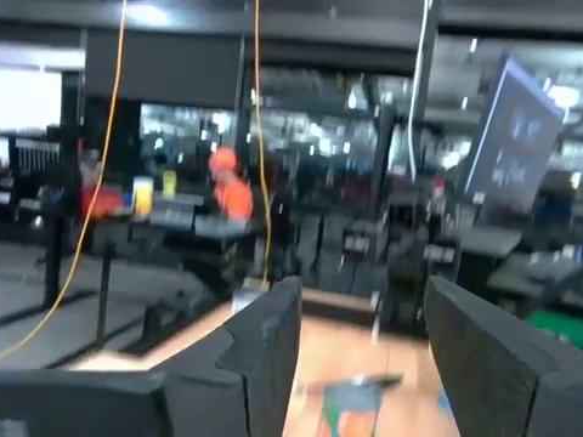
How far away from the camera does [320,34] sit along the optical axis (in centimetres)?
299.0

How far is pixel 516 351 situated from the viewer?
62mm

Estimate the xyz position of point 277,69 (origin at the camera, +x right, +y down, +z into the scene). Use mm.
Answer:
(-116, -1303, 3477)

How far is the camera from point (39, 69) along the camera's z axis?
3.699m

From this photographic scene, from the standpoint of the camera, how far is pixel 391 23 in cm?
286.0

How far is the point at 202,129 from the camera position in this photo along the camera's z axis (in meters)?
3.607

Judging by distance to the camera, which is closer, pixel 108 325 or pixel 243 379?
pixel 243 379

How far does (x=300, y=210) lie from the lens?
3523mm

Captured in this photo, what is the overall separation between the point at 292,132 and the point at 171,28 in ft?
4.336

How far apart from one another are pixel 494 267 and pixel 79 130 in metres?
2.185

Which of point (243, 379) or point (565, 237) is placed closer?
point (243, 379)

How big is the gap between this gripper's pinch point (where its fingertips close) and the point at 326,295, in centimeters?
79.0

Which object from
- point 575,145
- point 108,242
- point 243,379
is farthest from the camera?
point 108,242

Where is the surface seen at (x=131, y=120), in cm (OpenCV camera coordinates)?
(-145.3, -89.4, 373.4)

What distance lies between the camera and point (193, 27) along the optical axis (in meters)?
3.348

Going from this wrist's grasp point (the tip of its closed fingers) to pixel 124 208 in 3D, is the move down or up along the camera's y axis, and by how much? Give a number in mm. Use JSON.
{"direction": "up", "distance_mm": 81}

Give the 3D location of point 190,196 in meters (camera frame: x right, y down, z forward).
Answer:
(-0.563, -0.125, 2.262)

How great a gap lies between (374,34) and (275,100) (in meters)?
1.044

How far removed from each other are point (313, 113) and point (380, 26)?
0.900m

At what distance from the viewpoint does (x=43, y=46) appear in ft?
12.115

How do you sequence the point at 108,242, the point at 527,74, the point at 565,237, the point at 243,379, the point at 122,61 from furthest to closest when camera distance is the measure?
the point at 108,242 → the point at 122,61 → the point at 565,237 → the point at 527,74 → the point at 243,379

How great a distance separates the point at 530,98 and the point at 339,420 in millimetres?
1091

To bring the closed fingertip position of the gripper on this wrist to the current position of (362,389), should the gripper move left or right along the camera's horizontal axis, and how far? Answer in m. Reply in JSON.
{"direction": "right", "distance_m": 0.059}

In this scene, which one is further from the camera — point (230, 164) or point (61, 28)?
point (61, 28)

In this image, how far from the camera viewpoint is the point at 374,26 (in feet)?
9.476

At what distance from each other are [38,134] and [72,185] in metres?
0.320

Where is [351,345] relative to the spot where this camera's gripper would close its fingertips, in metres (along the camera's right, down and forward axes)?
(0.085, 0.200, 0.564)
